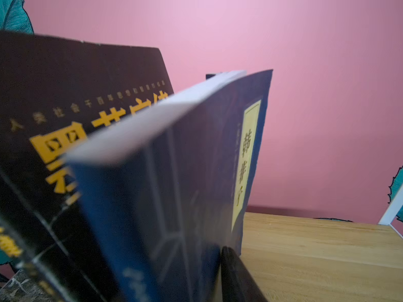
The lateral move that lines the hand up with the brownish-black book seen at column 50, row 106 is 5.3 centimetres left.
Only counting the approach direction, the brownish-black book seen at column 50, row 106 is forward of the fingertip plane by 0.9 centimetres.
